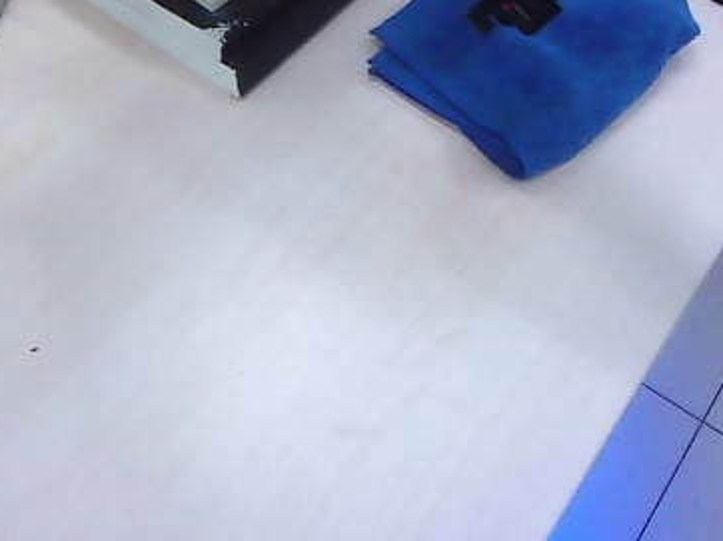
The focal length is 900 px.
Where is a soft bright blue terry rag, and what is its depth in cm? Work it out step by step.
Pixel: (530, 96)
Opposite edges: (389, 83), (664, 64)
Span in the image = √((664 - 389)² + (83 - 64)²) = 276 px
Physical span ≈ 19.5 cm
Depth = focal length · physical span / span in the image = 900 · 19.5 / 276 = 63.6 cm
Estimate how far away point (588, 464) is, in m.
0.501
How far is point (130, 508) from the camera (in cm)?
48.3
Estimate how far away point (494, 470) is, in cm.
49.8
